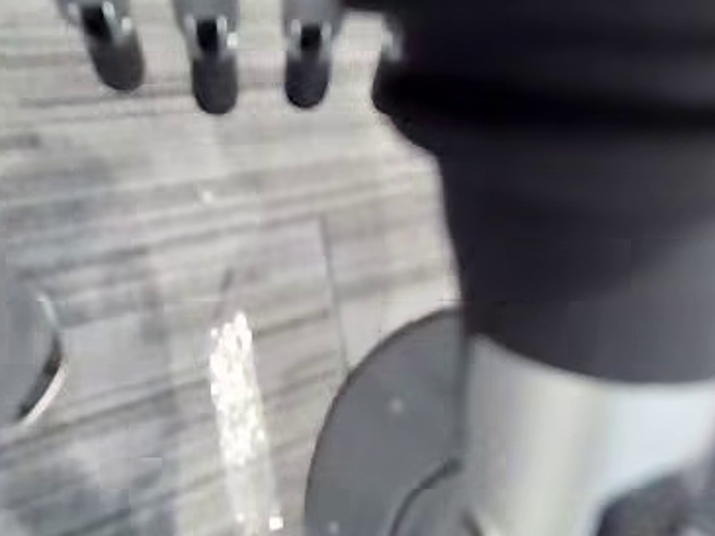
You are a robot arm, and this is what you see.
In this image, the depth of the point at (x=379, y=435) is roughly 0.37 m.
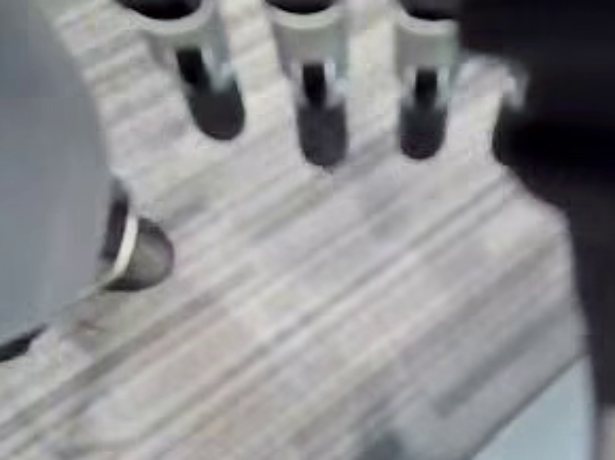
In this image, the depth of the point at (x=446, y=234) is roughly 0.65 m.
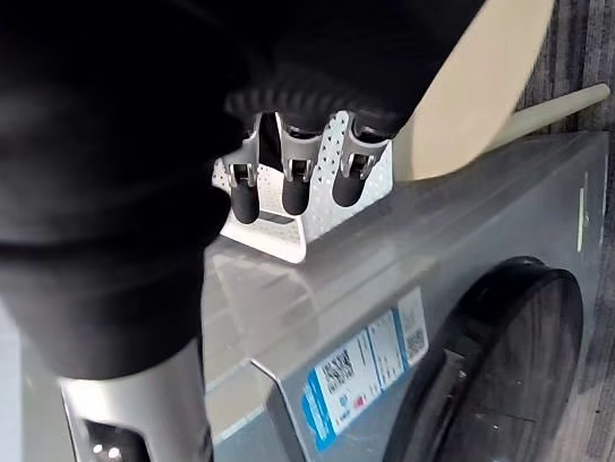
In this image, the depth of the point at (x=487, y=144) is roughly 0.27 m.
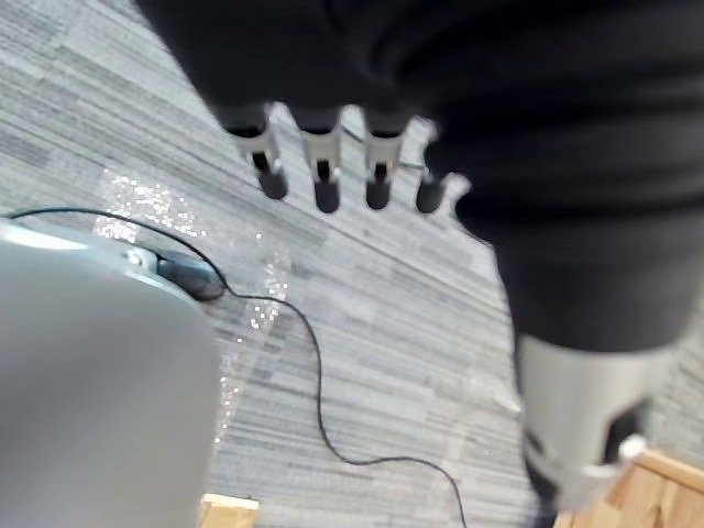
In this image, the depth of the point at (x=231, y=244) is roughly 0.58 m.
